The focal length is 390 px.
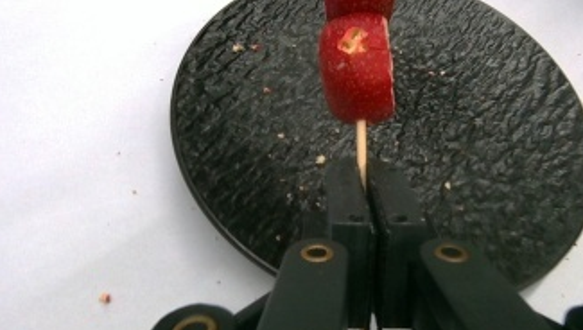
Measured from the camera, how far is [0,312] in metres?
0.157

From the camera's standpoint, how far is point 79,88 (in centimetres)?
21.5

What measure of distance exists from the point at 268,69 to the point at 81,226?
0.381 feet

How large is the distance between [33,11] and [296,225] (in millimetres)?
211

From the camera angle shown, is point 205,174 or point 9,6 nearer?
point 205,174

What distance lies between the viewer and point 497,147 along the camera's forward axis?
19.1 cm

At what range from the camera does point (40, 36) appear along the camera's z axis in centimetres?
23.3

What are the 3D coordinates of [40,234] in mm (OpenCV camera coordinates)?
(-107, 30, 173)

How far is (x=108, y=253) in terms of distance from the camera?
0.557 feet

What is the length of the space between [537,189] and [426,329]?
13.9 centimetres

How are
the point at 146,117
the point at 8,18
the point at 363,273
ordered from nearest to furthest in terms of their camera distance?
the point at 363,273
the point at 146,117
the point at 8,18

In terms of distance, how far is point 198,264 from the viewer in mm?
168

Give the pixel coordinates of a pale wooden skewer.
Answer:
[359,146]

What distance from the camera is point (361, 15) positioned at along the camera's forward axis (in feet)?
0.306

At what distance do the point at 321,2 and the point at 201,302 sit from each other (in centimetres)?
18.0

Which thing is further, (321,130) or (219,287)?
(321,130)

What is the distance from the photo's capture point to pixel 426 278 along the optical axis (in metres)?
0.066

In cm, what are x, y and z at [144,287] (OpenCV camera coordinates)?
(-6.0, 5.0, 16.3)
